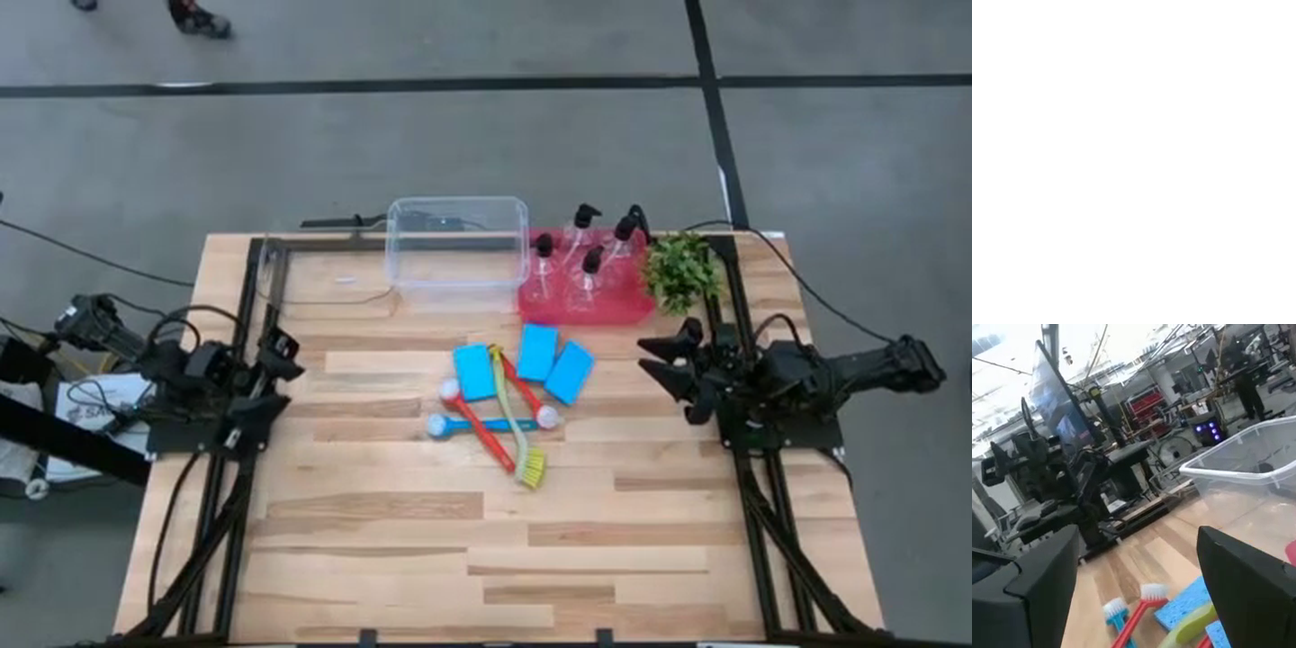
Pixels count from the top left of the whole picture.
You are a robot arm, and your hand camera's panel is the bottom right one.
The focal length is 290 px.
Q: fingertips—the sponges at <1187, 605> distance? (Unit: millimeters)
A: 329
